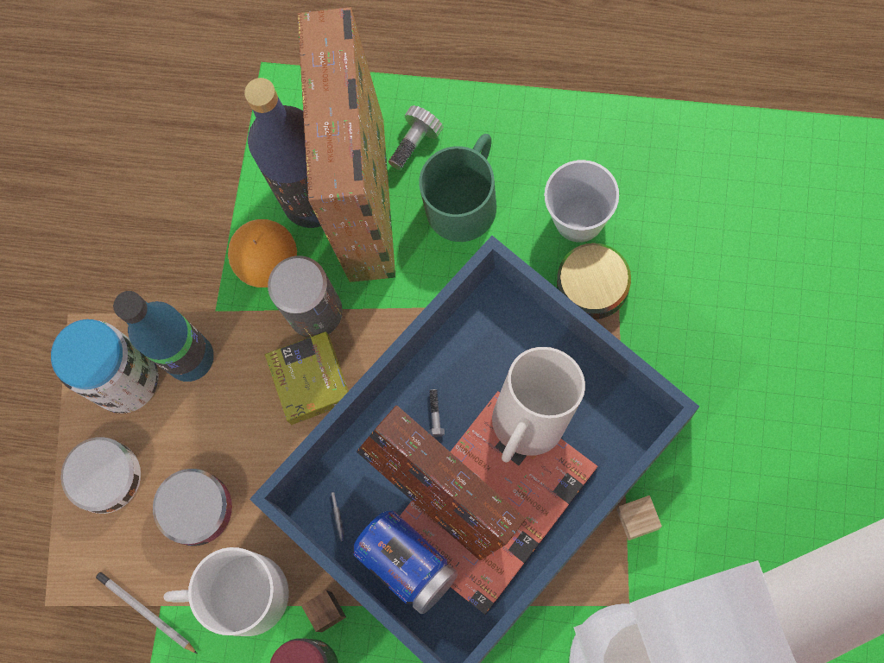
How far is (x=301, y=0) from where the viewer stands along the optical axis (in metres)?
2.561

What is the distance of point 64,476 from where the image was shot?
1.428m

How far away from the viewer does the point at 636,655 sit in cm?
98.5

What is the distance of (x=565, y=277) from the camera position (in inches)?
56.83

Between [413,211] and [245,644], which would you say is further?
[413,211]

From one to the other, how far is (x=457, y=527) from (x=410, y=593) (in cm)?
8.6

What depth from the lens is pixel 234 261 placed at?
1451 millimetres

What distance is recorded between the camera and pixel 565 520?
1.406m

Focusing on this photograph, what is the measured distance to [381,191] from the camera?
1.413 m

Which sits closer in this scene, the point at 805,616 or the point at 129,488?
the point at 805,616

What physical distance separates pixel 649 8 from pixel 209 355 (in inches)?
55.56

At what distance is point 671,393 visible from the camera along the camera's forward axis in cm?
136.1

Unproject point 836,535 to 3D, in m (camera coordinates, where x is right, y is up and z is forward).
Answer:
(0.437, -0.226, 1.384)

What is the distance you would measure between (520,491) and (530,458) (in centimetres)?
3.9

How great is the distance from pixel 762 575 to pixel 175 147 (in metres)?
1.894

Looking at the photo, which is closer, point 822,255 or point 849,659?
point 849,659

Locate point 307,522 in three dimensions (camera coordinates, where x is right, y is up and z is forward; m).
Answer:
(-0.153, -0.218, 1.427)
